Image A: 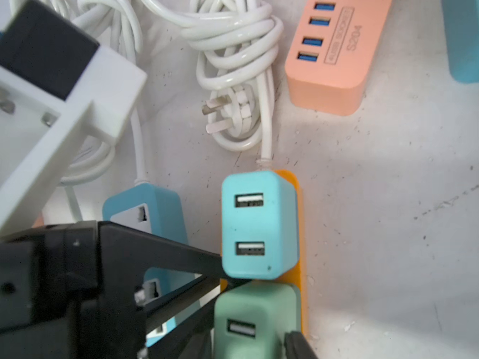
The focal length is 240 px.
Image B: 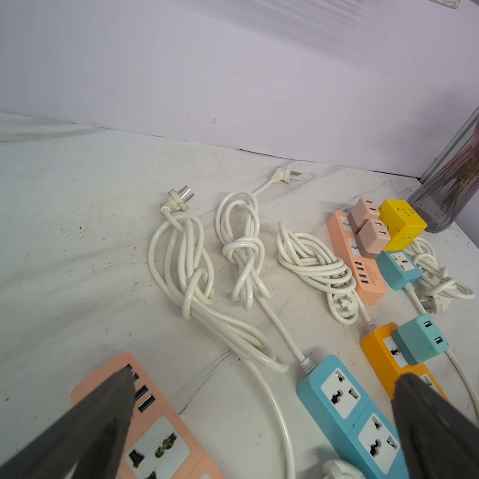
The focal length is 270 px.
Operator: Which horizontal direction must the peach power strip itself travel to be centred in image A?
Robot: left
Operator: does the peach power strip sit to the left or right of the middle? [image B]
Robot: right
